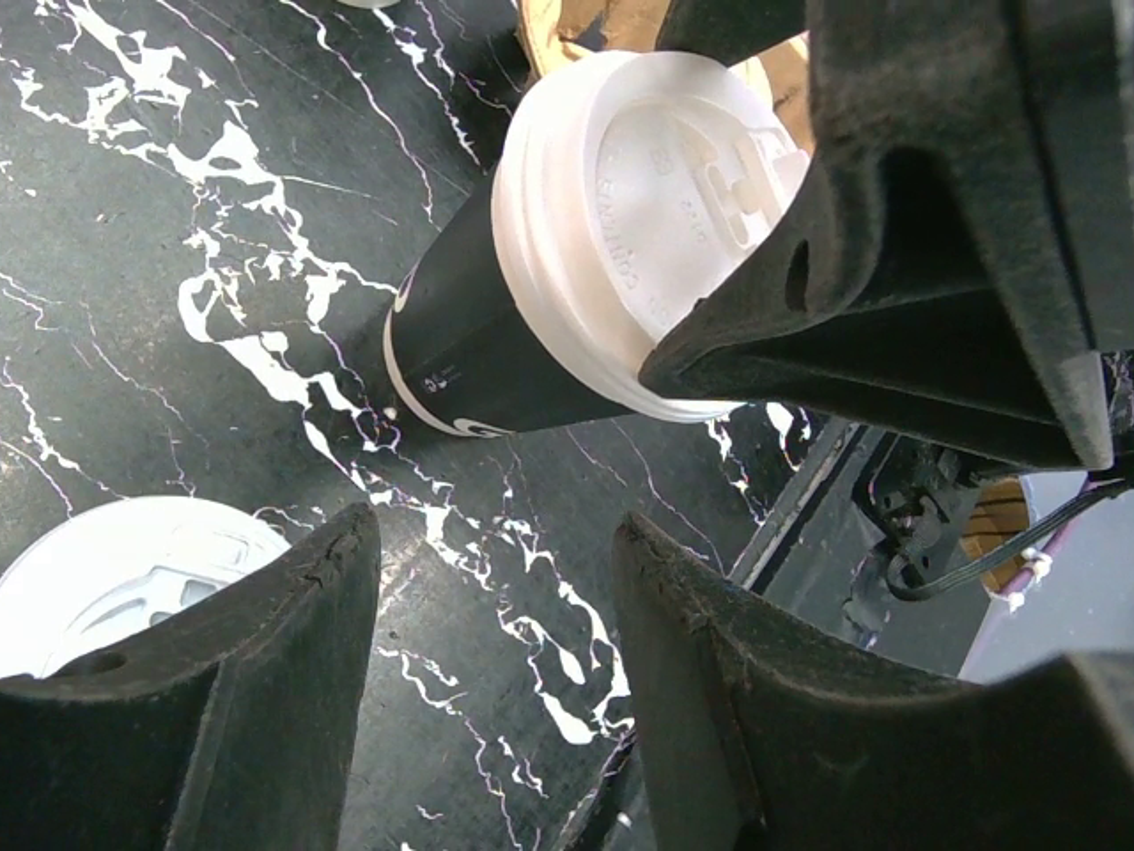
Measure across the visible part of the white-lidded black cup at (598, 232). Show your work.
Actual size ~ 9.5 cm
Opposite edges: (541, 427), (652, 53)
Size in pixels = sqrt((652 - 541)**2 + (427 - 53)**2) = 390 px
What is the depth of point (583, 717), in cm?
27.3
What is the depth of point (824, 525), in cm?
36.5
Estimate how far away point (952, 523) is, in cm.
40.7
